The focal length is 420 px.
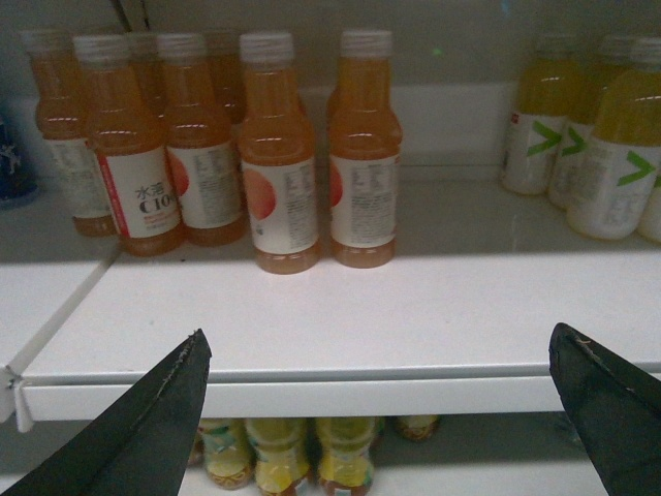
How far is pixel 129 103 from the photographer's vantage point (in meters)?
0.35

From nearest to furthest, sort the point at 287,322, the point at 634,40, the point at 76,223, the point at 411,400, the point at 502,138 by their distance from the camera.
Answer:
1. the point at 411,400
2. the point at 287,322
3. the point at 634,40
4. the point at 76,223
5. the point at 502,138

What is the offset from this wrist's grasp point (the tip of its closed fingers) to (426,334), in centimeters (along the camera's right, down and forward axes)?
(5.6, 3.5, 22.0)

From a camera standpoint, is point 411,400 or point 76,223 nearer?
point 411,400

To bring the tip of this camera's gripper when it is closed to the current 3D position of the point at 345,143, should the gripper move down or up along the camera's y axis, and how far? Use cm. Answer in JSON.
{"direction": "up", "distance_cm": 11.9}

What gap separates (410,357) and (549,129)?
34.3cm

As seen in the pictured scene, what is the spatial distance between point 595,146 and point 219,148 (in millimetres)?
359

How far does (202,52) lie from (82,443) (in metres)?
0.36

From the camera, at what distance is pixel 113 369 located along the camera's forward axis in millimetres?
290

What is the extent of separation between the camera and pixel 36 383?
289 mm

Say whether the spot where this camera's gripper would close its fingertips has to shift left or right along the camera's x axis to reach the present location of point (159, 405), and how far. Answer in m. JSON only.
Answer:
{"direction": "left", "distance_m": 0.042}

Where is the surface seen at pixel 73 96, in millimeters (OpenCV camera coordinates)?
(-252, -154, 386)

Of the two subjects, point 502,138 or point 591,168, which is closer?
point 591,168

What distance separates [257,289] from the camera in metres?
0.37

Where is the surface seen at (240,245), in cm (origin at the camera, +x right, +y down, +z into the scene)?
(-10.6, -1.5, 43.4)

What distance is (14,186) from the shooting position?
0.51m

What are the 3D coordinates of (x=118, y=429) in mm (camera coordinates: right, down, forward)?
(-37, 28, 68)

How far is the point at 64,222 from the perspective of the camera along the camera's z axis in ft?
1.55

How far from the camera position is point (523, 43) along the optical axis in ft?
1.60

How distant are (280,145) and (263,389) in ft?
0.61

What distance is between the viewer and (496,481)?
0.52 m

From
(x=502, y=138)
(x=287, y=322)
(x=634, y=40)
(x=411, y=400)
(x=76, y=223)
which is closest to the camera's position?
(x=411, y=400)

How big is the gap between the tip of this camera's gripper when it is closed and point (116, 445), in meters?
0.06

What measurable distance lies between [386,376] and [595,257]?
0.26m

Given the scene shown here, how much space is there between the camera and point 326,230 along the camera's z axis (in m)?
0.42

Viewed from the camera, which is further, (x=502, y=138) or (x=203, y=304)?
(x=502, y=138)
